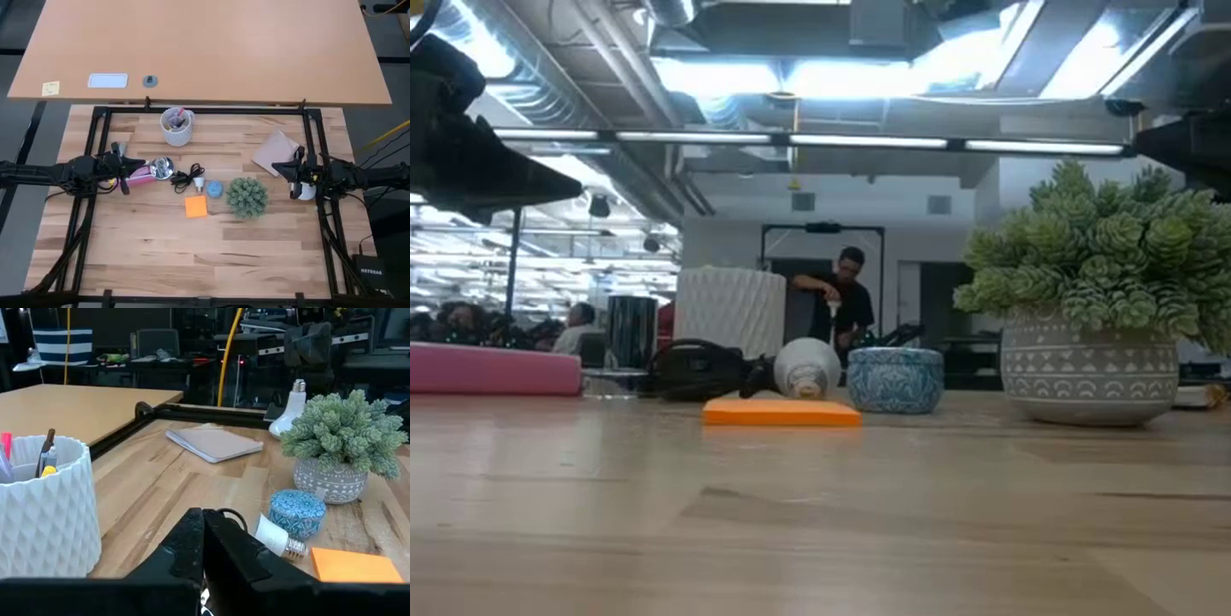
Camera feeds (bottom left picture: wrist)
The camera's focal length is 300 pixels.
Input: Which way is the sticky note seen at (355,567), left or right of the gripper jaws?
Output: right
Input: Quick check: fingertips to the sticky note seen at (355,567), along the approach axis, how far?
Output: 0.148 meters
